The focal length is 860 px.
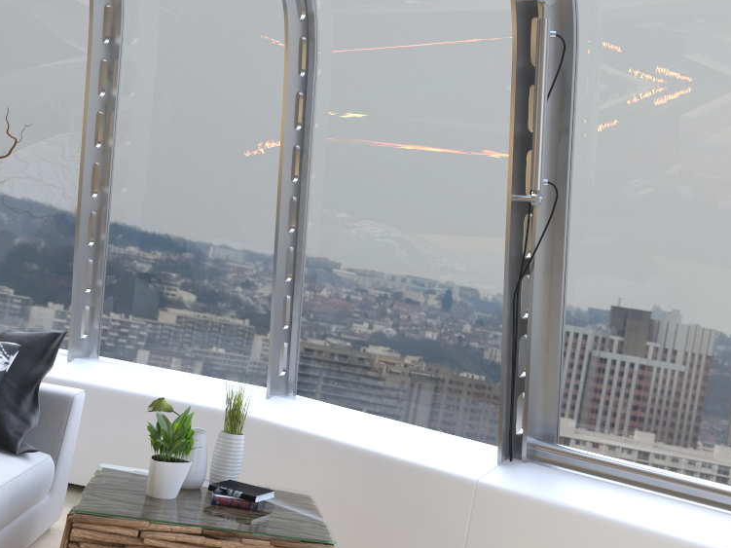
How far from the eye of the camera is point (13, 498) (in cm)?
339

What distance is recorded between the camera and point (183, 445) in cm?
352

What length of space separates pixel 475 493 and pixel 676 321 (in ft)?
3.96

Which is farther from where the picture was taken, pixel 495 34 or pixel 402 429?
pixel 402 429

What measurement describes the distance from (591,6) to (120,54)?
9.03ft

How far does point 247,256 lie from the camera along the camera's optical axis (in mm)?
5306

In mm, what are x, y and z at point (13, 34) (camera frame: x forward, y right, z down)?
(5221, -2061, -1401)

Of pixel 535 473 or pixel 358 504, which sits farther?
pixel 358 504

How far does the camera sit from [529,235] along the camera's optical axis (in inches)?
165

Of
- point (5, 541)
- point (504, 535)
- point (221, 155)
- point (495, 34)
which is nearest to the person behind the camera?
point (5, 541)

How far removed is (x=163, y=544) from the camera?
3.09m

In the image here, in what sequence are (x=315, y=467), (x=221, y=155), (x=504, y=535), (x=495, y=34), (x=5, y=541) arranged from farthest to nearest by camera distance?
(x=221, y=155) > (x=315, y=467) > (x=495, y=34) > (x=504, y=535) > (x=5, y=541)

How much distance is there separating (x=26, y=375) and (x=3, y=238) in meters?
1.89

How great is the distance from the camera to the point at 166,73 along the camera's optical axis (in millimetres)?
5139

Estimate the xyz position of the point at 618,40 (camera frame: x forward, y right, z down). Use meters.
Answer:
(3.84, 1.13, -1.04)

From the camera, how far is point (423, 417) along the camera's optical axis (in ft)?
15.7

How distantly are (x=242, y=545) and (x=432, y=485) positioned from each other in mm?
1230

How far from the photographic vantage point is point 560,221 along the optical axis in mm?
4083

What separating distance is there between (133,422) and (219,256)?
1.11 m

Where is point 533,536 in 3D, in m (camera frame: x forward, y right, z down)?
(3.76, 0.75, 1.16)

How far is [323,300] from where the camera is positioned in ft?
17.0

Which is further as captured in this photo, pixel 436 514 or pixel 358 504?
pixel 358 504

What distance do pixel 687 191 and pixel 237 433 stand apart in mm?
2264
